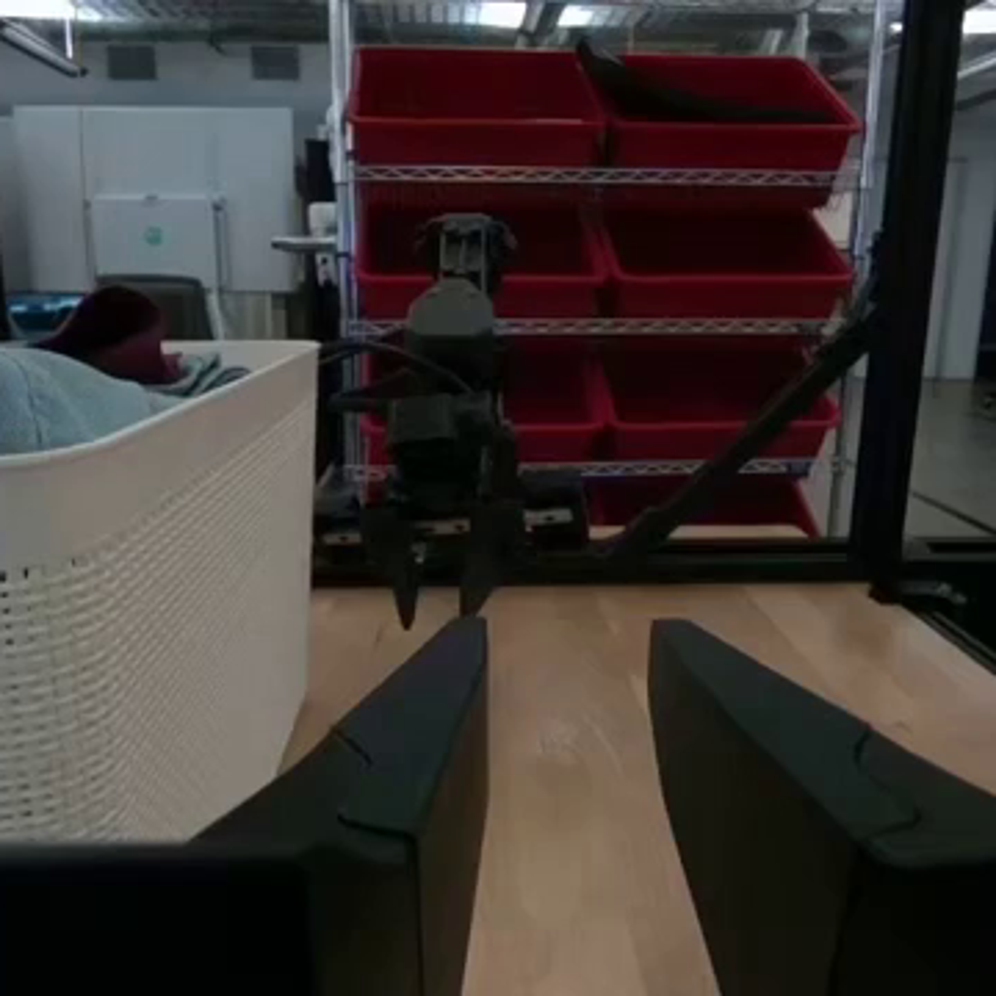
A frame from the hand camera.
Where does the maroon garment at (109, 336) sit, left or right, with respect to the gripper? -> left
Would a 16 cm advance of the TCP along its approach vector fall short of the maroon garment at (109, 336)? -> yes
